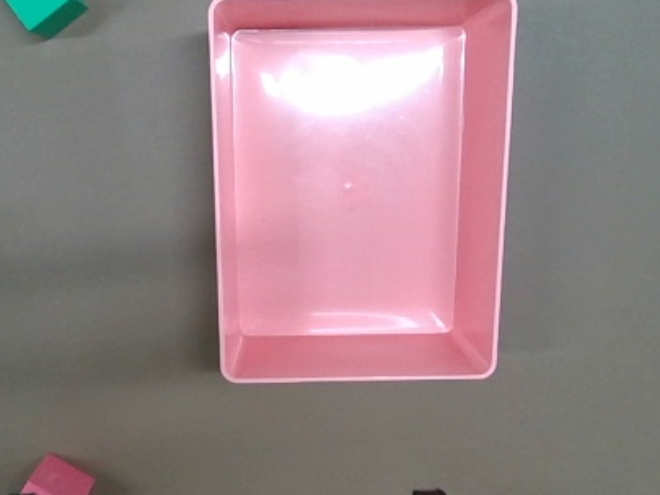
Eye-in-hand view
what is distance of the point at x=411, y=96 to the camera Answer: 0.611 m.
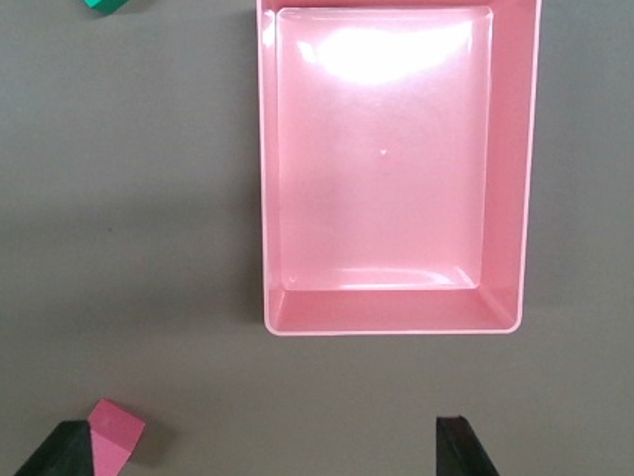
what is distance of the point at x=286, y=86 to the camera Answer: 0.597 m.
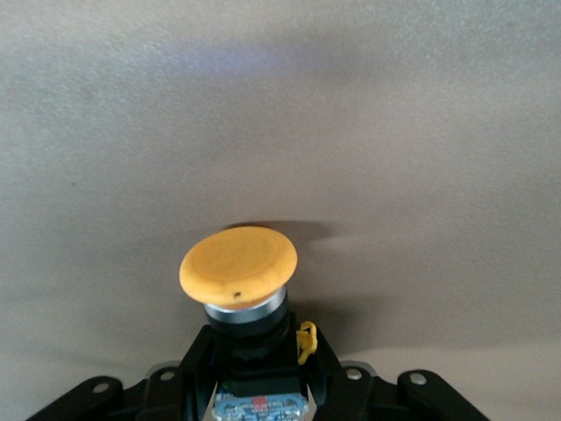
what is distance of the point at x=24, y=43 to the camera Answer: 0.112 m.
